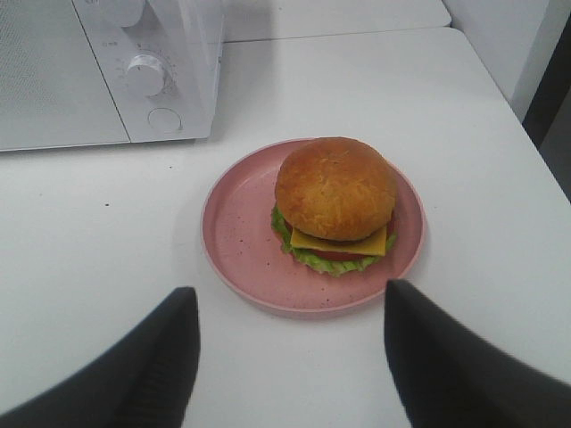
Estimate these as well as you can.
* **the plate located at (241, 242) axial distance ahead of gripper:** 28 centimeters.
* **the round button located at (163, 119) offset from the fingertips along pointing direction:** 39 centimeters.
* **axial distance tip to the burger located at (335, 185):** 22 centimeters.
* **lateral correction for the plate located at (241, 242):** Left.
